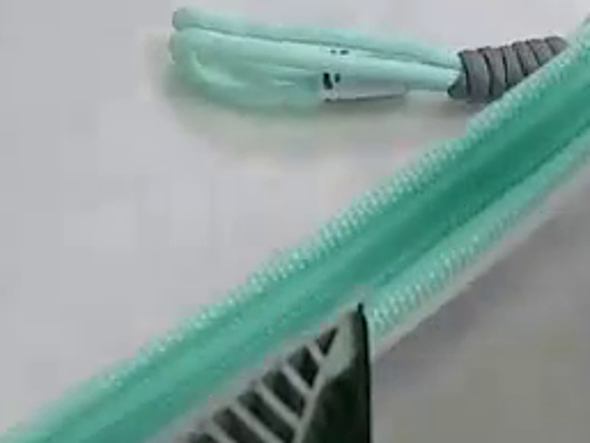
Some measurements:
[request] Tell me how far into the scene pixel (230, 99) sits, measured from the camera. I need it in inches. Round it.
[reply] 13 in
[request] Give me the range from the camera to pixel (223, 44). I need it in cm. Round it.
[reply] 33 cm
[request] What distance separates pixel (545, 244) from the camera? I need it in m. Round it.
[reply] 0.28 m
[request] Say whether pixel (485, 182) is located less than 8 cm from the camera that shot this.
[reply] No
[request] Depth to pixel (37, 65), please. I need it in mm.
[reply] 352 mm
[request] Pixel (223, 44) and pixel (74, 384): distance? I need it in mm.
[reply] 110 mm
